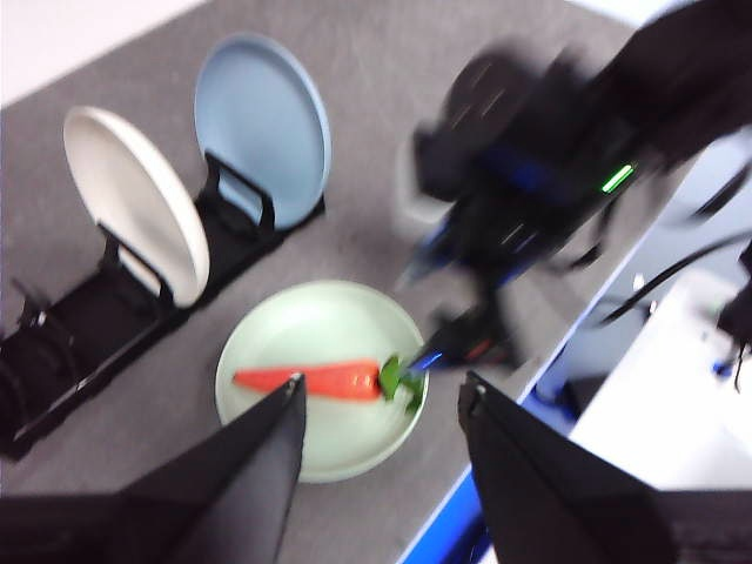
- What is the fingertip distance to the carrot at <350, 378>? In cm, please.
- About 36.4 centimetres.
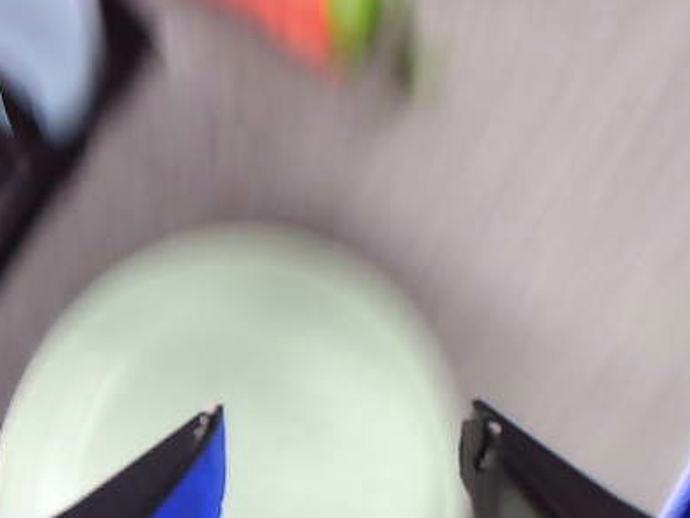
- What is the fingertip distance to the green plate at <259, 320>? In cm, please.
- About 22.7 centimetres.
